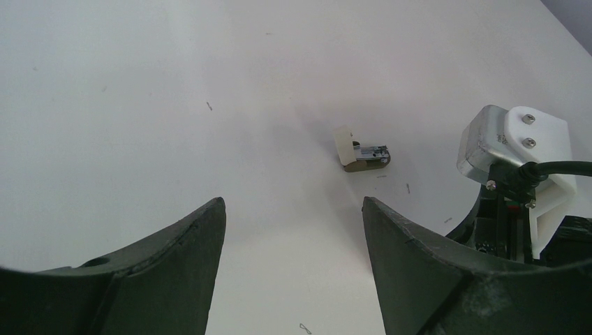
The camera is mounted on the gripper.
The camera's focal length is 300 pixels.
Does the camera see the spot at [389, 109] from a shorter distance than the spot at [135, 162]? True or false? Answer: false
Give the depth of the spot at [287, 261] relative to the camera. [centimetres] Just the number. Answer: 28.7
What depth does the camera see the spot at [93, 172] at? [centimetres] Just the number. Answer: 28.3
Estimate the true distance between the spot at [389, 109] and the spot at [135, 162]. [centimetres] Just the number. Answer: 31.3
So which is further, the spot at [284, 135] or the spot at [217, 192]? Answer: spot at [284, 135]
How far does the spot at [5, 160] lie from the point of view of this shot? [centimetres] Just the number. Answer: 27.0
